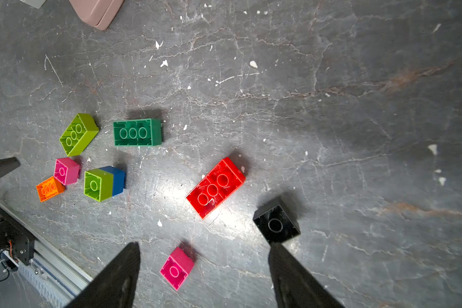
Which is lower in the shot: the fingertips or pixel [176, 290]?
pixel [176, 290]
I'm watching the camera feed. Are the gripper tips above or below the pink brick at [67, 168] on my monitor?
below
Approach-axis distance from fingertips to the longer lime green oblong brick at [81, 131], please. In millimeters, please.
191 mm
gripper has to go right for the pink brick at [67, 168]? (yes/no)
no
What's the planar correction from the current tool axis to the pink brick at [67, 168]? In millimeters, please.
230 mm left; 67 mm down
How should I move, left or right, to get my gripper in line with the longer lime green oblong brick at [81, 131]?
left
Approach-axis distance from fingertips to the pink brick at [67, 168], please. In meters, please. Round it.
0.18 m
